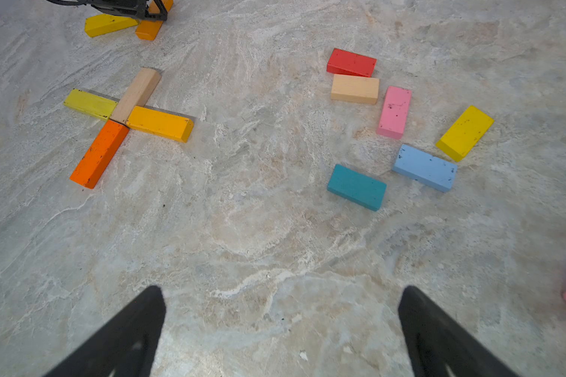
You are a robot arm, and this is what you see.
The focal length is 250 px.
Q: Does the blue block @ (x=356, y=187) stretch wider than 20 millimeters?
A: Yes.
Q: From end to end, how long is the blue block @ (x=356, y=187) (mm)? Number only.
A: 60
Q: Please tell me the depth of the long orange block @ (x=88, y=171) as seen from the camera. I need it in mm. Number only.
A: 329
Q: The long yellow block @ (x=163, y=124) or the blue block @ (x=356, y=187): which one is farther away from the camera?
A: long yellow block
